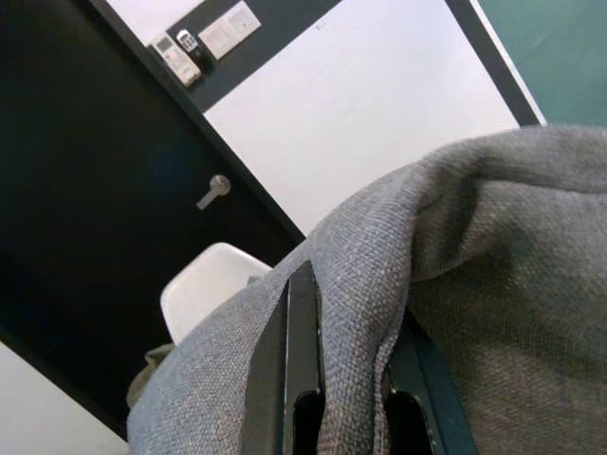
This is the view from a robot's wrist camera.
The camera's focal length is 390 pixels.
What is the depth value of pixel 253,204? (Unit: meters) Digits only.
1.109
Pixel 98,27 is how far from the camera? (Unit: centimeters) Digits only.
96.3
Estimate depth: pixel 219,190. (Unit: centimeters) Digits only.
108.2
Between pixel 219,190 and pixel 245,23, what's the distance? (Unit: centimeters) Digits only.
45.3
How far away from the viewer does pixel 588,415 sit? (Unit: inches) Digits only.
3.7
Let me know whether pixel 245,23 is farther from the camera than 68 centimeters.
yes
